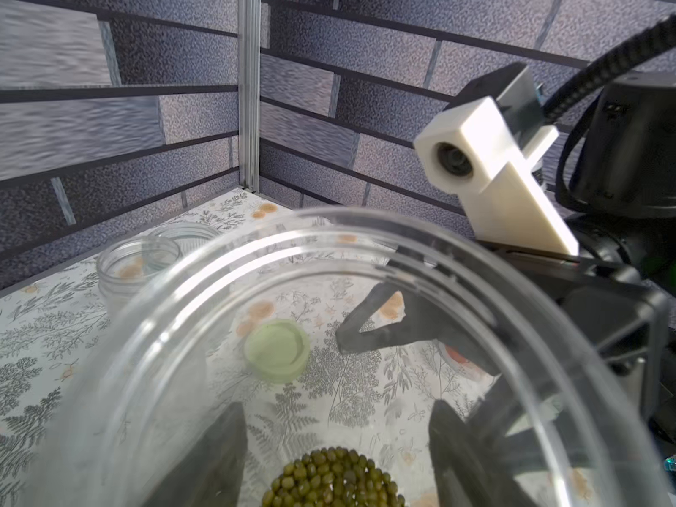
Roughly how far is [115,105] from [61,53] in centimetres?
8.1

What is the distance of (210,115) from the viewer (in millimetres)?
609

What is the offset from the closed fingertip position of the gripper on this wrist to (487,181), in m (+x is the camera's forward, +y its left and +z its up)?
(0.029, -0.066, 0.080)

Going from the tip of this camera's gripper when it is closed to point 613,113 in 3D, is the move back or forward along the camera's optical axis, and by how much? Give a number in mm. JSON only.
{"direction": "forward", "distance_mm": 46}

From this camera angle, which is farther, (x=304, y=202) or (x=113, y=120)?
(x=304, y=202)

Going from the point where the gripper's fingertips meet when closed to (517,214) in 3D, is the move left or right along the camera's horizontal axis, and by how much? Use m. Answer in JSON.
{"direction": "right", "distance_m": 0.088}

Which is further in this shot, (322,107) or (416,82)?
(322,107)

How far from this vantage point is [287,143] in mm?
703

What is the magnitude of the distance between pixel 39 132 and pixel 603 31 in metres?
0.792

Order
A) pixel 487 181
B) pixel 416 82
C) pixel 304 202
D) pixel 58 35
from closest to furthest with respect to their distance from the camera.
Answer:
pixel 487 181, pixel 58 35, pixel 416 82, pixel 304 202

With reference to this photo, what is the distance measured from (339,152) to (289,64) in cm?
20.2

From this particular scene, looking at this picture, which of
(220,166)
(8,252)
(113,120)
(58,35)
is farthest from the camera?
(220,166)

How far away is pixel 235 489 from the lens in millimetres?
86

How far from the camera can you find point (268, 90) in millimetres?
661

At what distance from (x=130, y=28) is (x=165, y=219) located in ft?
0.977

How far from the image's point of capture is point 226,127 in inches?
26.15

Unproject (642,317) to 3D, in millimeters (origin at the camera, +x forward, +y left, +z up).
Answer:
(100, -106, -21)

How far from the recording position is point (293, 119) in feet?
2.188

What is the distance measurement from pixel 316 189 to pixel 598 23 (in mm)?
558

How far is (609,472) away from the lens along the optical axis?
8.8 cm

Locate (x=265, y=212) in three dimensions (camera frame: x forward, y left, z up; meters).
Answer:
(0.638, 0.163, 0.086)

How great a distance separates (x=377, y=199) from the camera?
671mm

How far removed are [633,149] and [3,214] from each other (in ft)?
2.020

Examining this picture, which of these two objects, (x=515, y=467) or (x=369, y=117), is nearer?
(x=515, y=467)

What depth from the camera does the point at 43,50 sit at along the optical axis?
346mm

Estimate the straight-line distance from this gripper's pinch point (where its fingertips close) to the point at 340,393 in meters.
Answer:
0.265

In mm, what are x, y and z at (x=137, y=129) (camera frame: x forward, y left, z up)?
(481, 344, 199)
